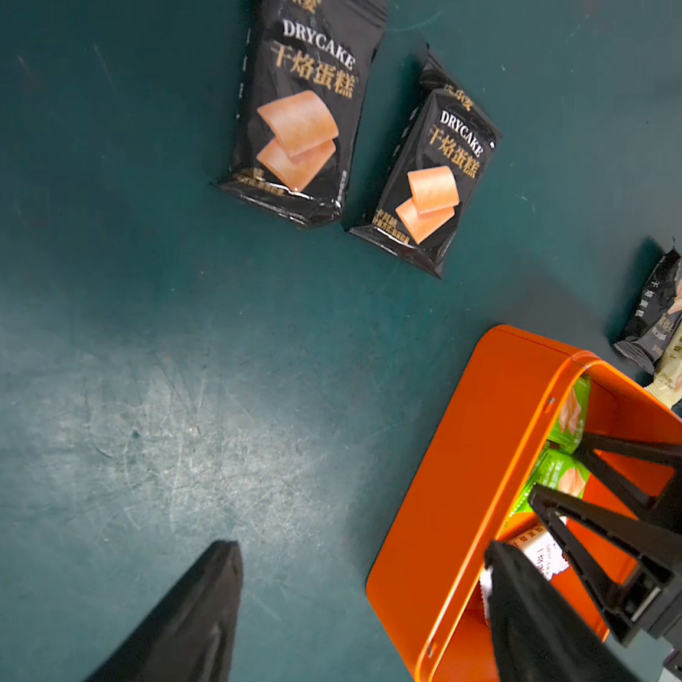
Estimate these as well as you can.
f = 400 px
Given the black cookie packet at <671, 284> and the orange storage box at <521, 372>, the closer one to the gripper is the orange storage box.
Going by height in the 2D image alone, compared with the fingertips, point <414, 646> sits lower.
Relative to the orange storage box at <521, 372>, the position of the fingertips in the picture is lower.
